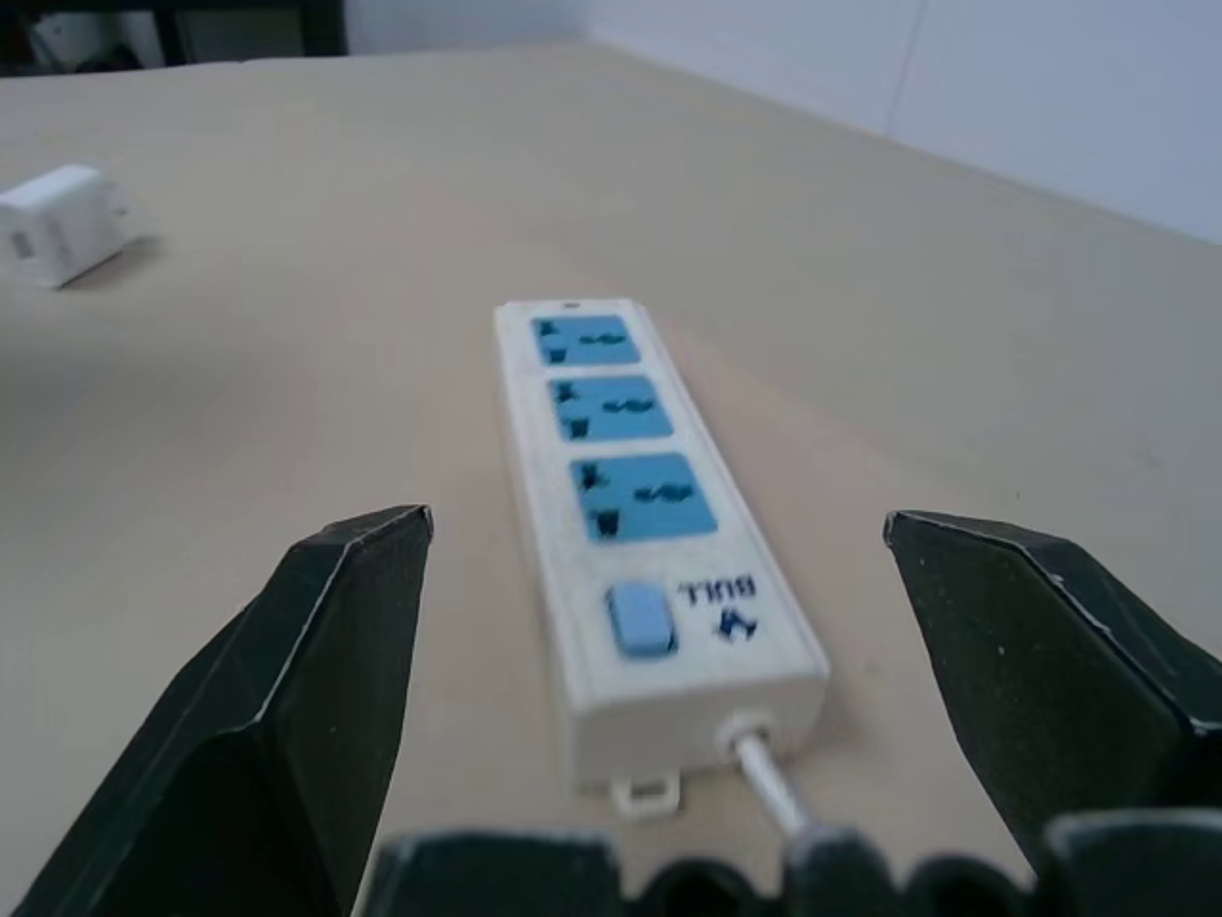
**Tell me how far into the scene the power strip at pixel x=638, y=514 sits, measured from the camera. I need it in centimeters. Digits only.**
18.8

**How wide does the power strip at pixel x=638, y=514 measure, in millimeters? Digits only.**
55

